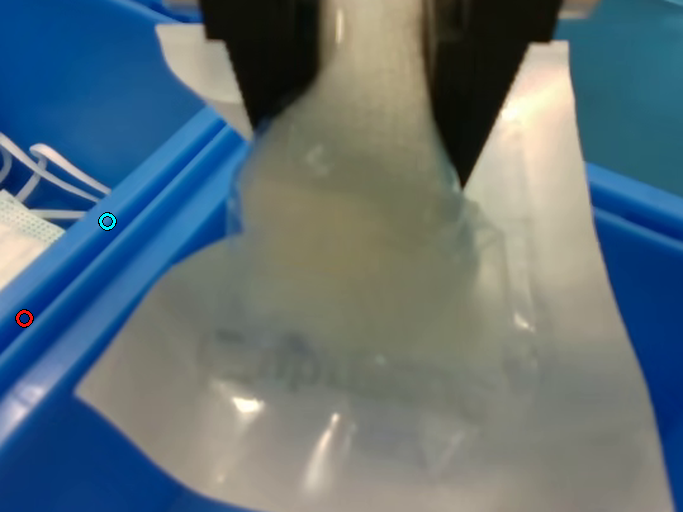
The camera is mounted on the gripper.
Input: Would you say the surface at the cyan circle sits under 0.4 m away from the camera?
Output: Yep
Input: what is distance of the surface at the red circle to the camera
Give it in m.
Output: 0.165 m
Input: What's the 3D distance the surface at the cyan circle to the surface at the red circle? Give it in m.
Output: 0.029 m
